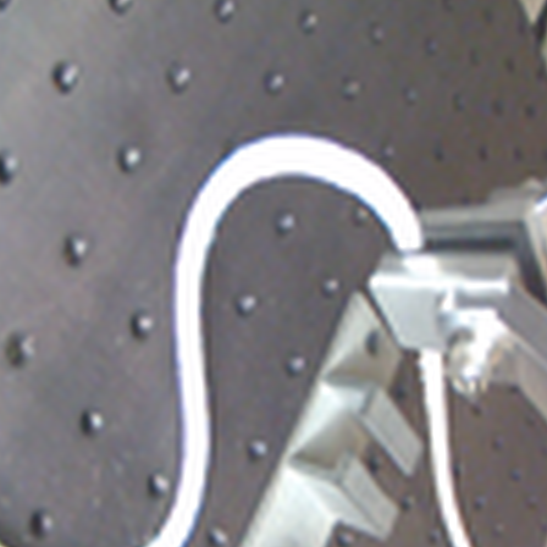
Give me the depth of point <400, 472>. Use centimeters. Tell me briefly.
Point <400, 472> sits about 21.8 centimetres away.
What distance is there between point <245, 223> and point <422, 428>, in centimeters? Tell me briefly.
I get 10.3 centimetres.
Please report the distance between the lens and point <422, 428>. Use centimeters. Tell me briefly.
That's 22.7 centimetres.
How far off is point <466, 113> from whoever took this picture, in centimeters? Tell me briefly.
It's roughly 25.0 centimetres from the lens.
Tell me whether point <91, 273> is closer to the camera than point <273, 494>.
Yes
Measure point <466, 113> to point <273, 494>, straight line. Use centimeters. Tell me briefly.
Looks like 15.6 centimetres.
